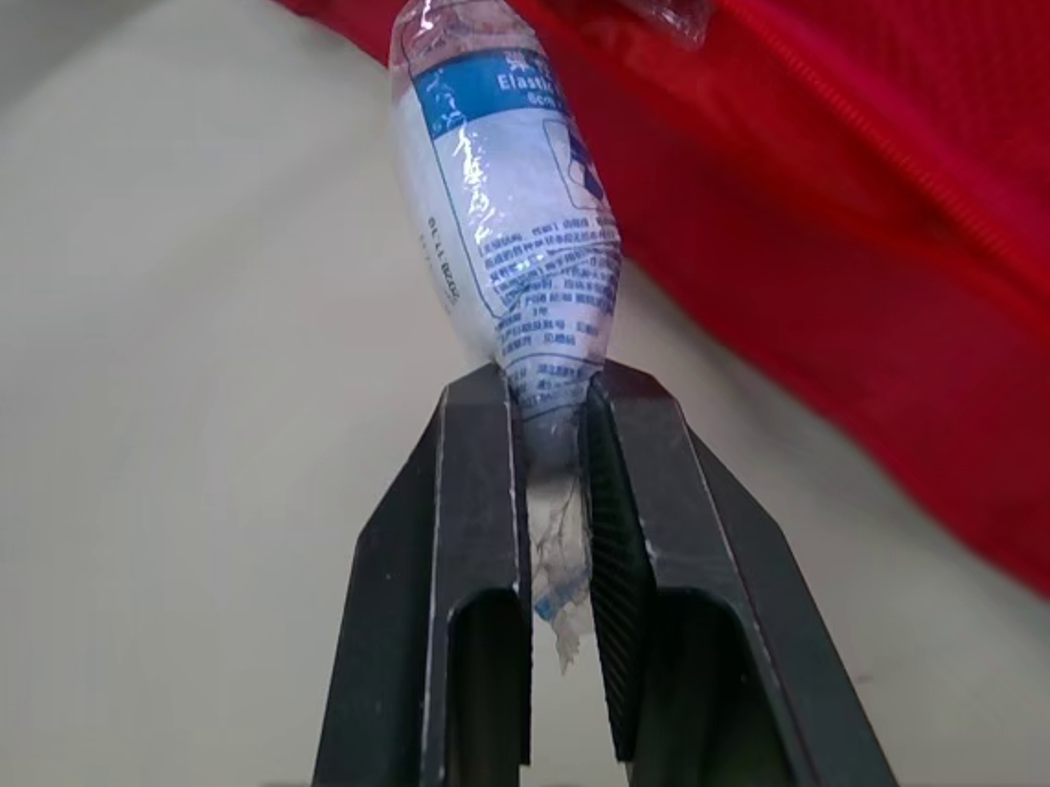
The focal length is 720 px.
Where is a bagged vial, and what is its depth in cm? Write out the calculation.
Location: (512, 217)
Opposite edges: (449, 310), (621, 256)
Apparent size = √((621 − 449)² + (310 − 256)²) = 180 px
Physical size ≈ 2.4 cm
Depth = focal length × physical size / apparent size = 720 × 2.4 / 180 = 9.6 cm
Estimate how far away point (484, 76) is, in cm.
9.9
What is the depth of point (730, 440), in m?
0.133
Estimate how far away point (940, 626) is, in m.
0.113
